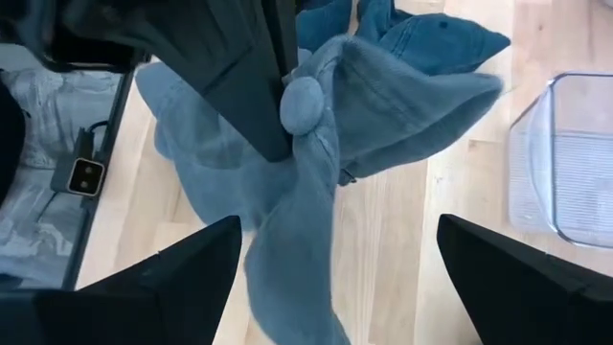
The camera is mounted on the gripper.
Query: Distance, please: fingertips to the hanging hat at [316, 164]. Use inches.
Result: 1.1 in
